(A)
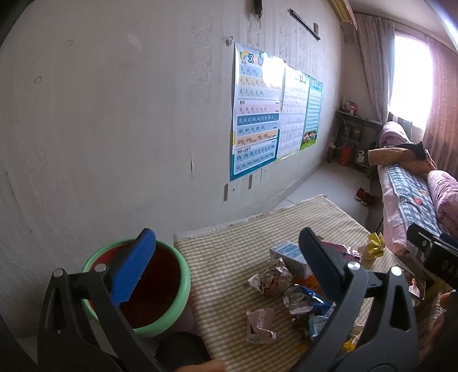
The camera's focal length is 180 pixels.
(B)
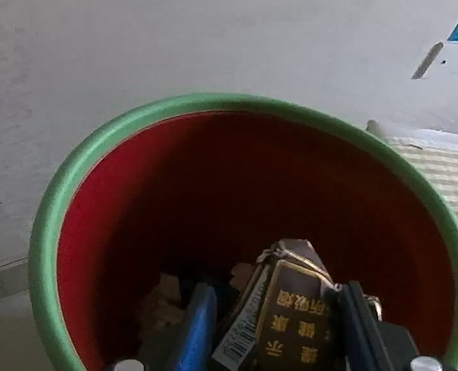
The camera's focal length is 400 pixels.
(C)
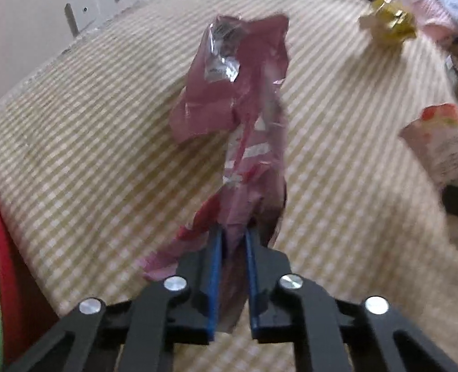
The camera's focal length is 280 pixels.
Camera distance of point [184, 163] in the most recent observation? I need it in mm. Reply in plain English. I'd estimate 204 mm.
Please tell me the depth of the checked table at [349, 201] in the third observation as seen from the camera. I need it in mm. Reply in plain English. Close to 194 mm.
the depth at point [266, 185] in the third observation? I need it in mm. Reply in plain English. Somewhere near 121 mm.
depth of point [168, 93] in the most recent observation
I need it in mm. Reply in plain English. Roughly 232 mm.
